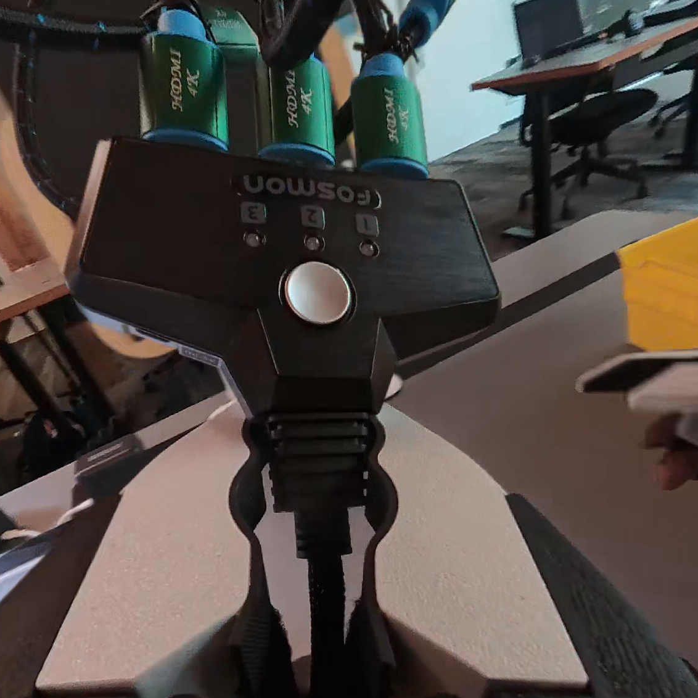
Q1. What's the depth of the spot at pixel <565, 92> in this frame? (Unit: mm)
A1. 2526 mm.

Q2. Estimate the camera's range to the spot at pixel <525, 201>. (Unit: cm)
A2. 341.2 cm.

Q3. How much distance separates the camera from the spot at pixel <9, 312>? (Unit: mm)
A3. 1486 mm.

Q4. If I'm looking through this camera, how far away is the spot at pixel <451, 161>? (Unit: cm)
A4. 521.2 cm.

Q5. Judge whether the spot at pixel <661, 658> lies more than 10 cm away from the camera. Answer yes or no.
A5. No.

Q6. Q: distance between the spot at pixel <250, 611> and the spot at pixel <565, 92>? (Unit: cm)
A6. 286.0 cm.

